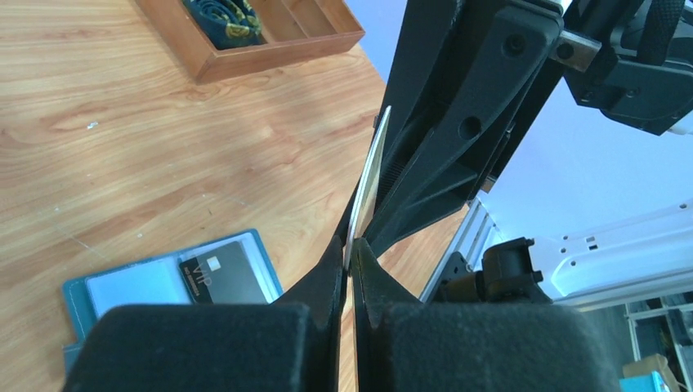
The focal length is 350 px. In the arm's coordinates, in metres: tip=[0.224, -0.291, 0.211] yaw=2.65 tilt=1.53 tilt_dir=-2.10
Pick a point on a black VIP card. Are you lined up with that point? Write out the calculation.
Black VIP card: at (220, 278)
Where the gripper would land if lowered straight down: (185, 339)
Gap right in the picture ~ 0.009 m
Gap up in the picture ~ 0.049 m
Picture right, in the arm's axes = (cos(yaw), sin(yaw)) = (cos(2.65), sin(2.65)) = (-0.882, 0.472)
Picture up, in the arm's axes = (-sin(yaw), cos(yaw)) = (-0.472, -0.882)
Move = gap right * picture right + gap up * picture up = 0.009 * (-0.882, 0.472) + 0.049 * (-0.472, -0.882) = (-0.031, -0.039) m
New position = tip + move = (0.224, -0.291) + (-0.031, -0.039) = (0.193, -0.330) m
Distance to move = sqrt((-0.031)**2 + (-0.039)**2) = 0.050 m
Lined up (within 0.02 m)? 0.050 >= 0.02, so no
